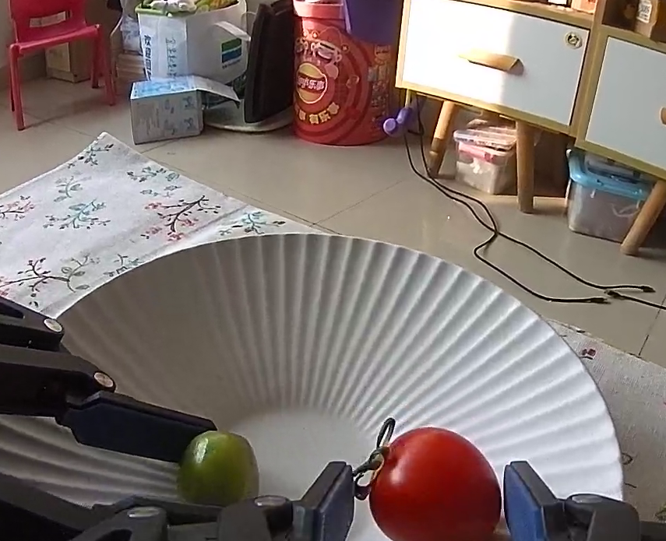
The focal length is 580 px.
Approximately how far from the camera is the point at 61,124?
158.6cm

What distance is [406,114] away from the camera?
1.203 m

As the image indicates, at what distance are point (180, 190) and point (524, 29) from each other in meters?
0.768

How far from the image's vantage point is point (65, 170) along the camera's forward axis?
1.444ft

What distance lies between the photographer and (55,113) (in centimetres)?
170.3

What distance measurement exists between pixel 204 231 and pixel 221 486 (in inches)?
8.34

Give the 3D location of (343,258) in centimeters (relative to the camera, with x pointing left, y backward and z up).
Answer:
(-0.4, -25.2, 0.5)

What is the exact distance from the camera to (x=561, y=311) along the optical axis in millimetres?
840

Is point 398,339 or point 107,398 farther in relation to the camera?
point 398,339

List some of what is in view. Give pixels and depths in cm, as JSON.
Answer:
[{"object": "glossy red tomato", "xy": [437, 490], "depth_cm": 13.0}]

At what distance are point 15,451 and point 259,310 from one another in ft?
0.377

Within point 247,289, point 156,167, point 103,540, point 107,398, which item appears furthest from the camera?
point 156,167

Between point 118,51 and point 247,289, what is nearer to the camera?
point 247,289

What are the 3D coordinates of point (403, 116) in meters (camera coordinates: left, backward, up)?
(-0.142, -1.198, 0.329)

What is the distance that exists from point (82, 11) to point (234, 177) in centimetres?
112.2

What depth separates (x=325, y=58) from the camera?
1.261 meters

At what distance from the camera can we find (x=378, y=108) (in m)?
1.338

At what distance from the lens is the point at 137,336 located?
0.728 ft
